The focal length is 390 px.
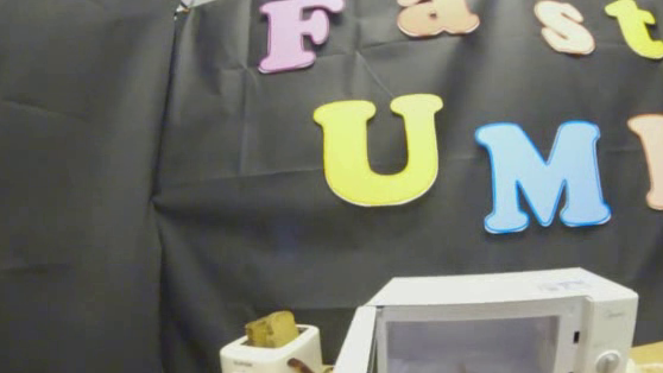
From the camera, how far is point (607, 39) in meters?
0.956

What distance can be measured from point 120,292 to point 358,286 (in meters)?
0.652

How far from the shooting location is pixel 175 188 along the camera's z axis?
1097 mm

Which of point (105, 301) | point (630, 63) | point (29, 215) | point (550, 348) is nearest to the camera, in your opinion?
point (550, 348)

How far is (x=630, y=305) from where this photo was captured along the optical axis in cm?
42.2

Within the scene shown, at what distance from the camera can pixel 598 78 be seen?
0.935m

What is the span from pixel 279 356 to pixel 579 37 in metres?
1.355

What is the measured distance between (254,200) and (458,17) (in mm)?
935

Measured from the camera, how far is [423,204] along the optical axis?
0.975 m

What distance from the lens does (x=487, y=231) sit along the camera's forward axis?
0.926m

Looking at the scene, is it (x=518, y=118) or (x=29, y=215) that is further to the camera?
(x=518, y=118)

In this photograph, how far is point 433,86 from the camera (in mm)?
1055

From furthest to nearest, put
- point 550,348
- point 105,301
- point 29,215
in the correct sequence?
point 105,301, point 29,215, point 550,348

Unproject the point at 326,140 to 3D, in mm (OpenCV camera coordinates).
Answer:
(-15, -147, 1065)

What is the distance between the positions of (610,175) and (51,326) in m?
1.515

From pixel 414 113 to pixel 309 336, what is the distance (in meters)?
0.720

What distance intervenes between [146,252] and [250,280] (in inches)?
12.80

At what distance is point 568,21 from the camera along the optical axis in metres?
1.005

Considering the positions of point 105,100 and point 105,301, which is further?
point 105,100

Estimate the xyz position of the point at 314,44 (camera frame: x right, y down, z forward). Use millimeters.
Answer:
(-57, -541, 1191)

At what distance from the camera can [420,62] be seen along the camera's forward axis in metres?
1.088

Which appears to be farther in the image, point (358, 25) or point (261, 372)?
point (358, 25)

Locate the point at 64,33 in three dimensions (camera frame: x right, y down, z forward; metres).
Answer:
(-0.753, -0.521, 0.807)
